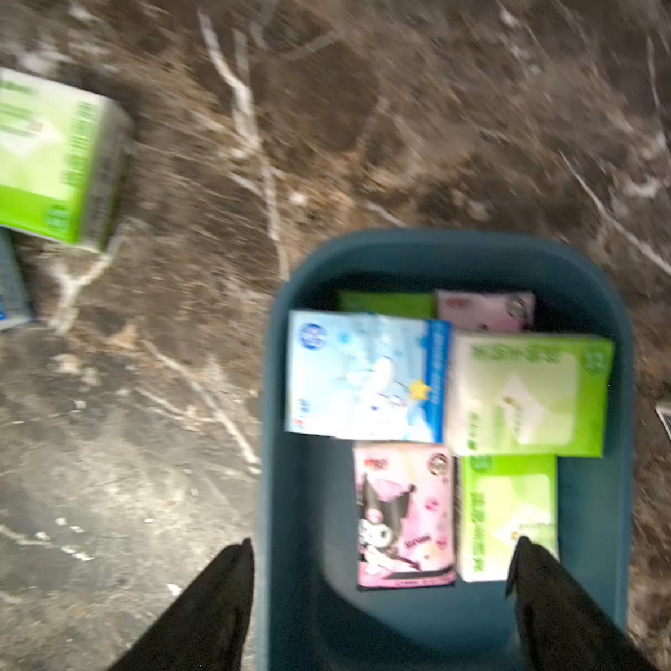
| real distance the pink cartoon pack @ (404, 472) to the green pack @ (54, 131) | 238 mm |
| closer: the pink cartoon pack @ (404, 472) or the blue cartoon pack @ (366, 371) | the blue cartoon pack |
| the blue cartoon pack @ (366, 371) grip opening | 71 mm |
